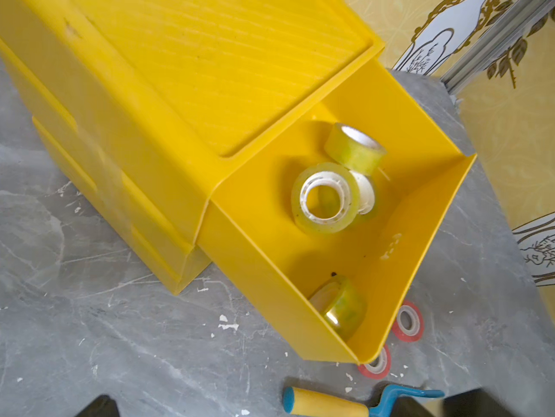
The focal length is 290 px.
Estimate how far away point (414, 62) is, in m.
0.66
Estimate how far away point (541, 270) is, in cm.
58.8
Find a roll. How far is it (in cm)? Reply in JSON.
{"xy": [352, 147], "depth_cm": 22.2}
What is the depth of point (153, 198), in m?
0.18
